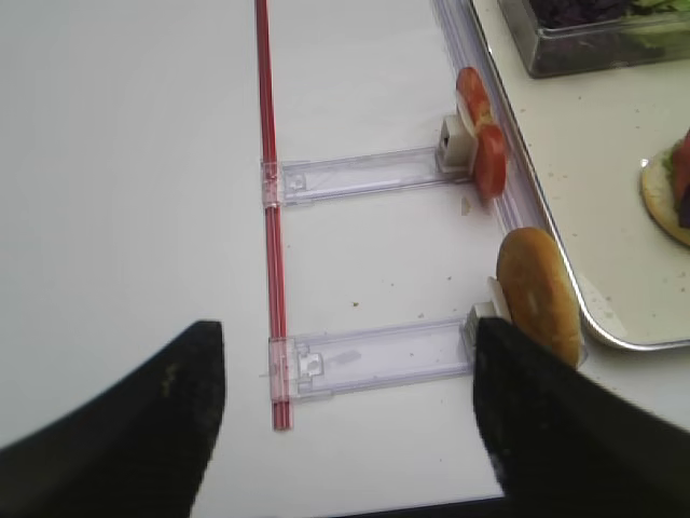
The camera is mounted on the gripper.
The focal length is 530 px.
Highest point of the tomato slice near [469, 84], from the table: 6.0 cm.
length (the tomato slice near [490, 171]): 4.8 cm.
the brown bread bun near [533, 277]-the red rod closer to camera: The brown bread bun.
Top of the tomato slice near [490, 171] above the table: 5.7 cm.
